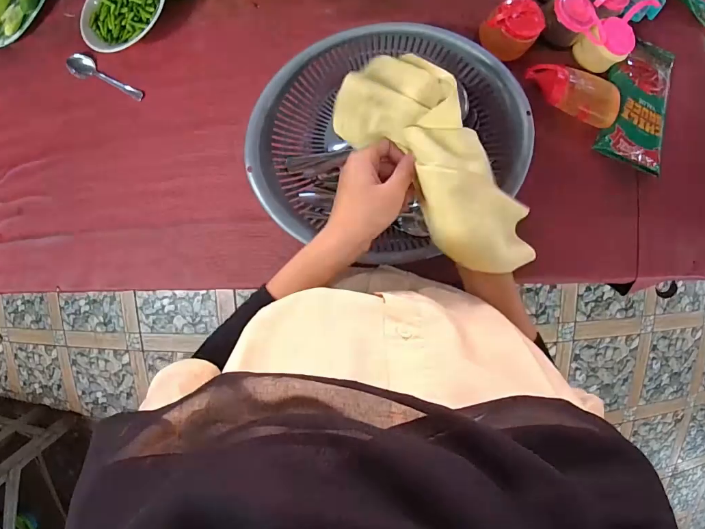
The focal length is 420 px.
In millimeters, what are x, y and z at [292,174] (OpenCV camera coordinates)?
(-77, -118, 539)

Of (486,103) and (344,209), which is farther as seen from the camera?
(486,103)

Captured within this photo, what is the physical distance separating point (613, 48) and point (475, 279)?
0.41 m

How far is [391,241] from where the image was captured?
0.53 metres

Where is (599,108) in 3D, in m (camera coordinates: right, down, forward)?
(0.352, -0.221, 0.493)

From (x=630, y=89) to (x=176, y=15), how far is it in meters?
0.71

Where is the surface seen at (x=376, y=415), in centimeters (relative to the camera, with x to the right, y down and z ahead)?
(1.3, 7.5, 20.0)

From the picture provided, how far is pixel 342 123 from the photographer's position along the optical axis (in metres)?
0.40

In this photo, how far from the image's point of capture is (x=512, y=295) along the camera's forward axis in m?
0.37

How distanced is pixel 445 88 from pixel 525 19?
0.23 meters

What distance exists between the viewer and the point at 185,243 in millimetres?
622

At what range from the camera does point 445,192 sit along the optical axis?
361mm

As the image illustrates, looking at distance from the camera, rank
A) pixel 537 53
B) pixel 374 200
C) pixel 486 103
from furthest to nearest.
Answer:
pixel 537 53, pixel 486 103, pixel 374 200

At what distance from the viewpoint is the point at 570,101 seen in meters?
0.50

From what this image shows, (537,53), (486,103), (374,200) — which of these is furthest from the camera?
(537,53)

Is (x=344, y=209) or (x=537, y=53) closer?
(x=344, y=209)

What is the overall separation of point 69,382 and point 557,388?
1.93m

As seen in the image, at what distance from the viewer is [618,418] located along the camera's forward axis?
145.4cm

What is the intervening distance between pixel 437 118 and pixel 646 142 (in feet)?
1.38

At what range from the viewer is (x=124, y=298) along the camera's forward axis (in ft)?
4.68

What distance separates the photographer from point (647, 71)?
0.49 metres

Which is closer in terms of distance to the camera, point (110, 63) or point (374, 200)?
point (374, 200)

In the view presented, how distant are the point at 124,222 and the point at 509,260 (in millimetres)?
553
